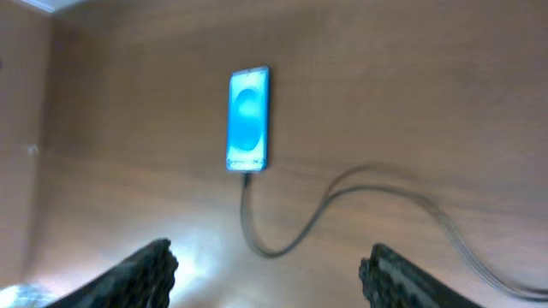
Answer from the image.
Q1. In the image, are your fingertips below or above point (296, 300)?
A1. above

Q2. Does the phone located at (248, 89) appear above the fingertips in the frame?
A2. yes

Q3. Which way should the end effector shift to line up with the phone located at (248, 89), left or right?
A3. left

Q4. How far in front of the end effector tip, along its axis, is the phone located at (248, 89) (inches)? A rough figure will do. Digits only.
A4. 15

